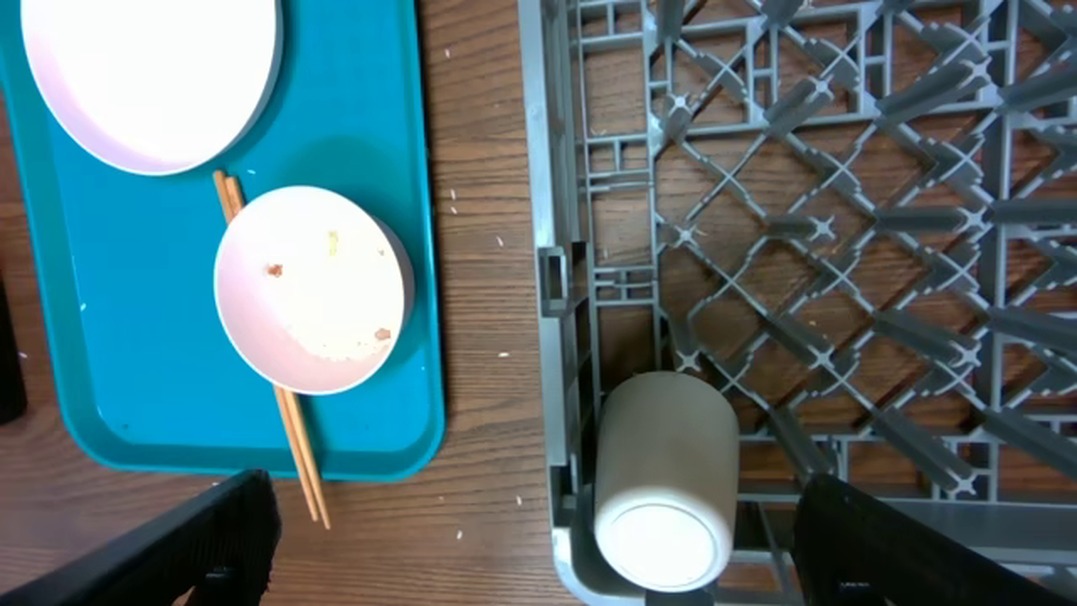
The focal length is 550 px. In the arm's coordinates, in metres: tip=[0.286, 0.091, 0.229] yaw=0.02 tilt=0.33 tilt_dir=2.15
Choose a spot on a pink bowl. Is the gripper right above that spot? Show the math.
Pink bowl: pixel (290, 212)
Spot straight below the gripper: (606, 304)
Offset right in the image ≈ -0.187 m
Offset up in the image ≈ 0.051 m
Image right, in the arm's axes = (cos(yaw), sin(yaw)) = (cos(0.02), sin(0.02)) = (1.000, 0.020)
Image up, in the arm's axes = (-sin(yaw), cos(yaw)) = (-0.020, 1.000)
Move = offset right × image right + offset up × image up = -0.187 × (1.000, 0.020) + 0.051 × (-0.020, 1.000) = (-0.188, 0.047) m
New position = tip + move = (0.286, 0.091) + (-0.188, 0.047) = (0.098, 0.138) m
Length of the move = √((-0.188)² + 0.047²) = 0.194 m
Lined up (within 0.02 m)? 0.194 ≥ 0.02, so no
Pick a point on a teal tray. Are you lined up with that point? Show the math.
Teal tray: pixel (165, 403)
Spot straight below the gripper: (606, 304)
Offset right in the image ≈ -0.323 m
Offset up in the image ≈ -0.089 m
Image right, in the arm's axes = (cos(yaw), sin(yaw)) = (cos(0.02), sin(0.02)) = (1.000, 0.020)
Image up, in the arm's axes = (-sin(yaw), cos(yaw)) = (-0.020, 1.000)
Move = offset right × image right + offset up × image up = -0.323 × (1.000, 0.020) + (-0.089) × (-0.020, 1.000) = (-0.321, -0.095) m
New position = tip + move = (0.286, 0.091) + (-0.321, -0.095) = (-0.035, -0.004) m
Length of the move = √((-0.321)² + (-0.095)²) = 0.335 m
Lined up (within 0.02 m)? 0.335 ≥ 0.02, so no
